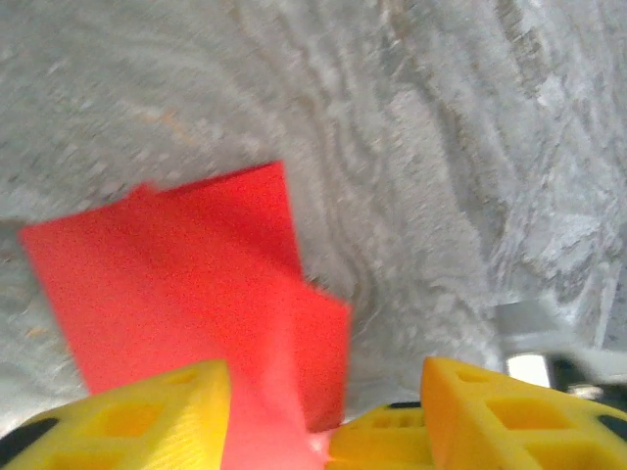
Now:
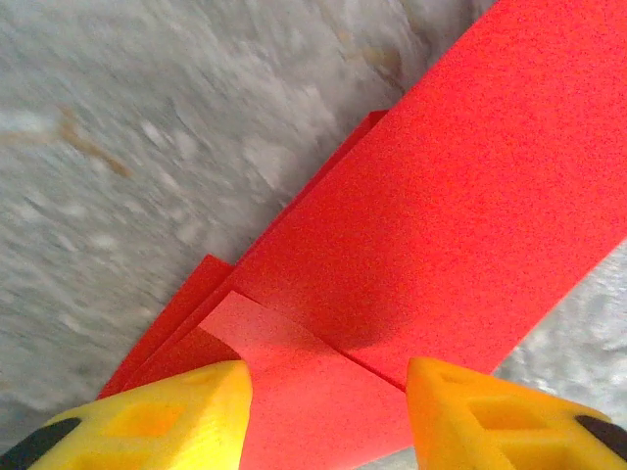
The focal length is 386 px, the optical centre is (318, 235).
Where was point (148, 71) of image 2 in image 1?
[205, 95]
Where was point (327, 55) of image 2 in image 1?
[281, 98]
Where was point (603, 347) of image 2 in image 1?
[429, 284]
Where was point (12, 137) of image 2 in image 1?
[143, 117]
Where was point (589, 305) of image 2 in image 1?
[417, 254]
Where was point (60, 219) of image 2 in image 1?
[156, 160]
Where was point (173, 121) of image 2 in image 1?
[213, 120]
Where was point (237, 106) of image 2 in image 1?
[241, 116]
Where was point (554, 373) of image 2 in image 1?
[401, 297]
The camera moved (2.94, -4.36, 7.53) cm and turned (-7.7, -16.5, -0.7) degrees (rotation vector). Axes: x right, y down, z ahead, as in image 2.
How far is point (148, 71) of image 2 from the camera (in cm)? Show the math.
In image 1: (205, 95)
Lens distortion: small
Without the rotation = (205, 95) rotated by (7.7, 16.5, 0.7) degrees = (318, 39)
Disparity in x = 318 - 148 = 170 px
Pixels from centre = 318 - 318 = 0 px
Depth = (focal length * move right - pixels from centre * move ahead) / disparity = (386 * 2.94 - 0 * 7.53) / 170 = (1134.84 - 0) / 170 = 1134.84 / 170 = 6.7 cm
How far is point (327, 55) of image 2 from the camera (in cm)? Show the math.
In image 1: (281, 98)
Lens distortion: small
Without the rotation = (281, 98) rotated by (7.7, 16.5, 0.7) degrees = (397, 34)
Disparity in x = 397 - 327 = 70 px
Pixels from centre = 397 - 318 = 79 px
Depth = (focal length * move right - pixels from centre * move ahead) / disparity = (386 * 2.94 - 79 * 7.53) / 70 = (1134.84 - 594.87) / 70 = 539.97 / 70 = 7.7 cm
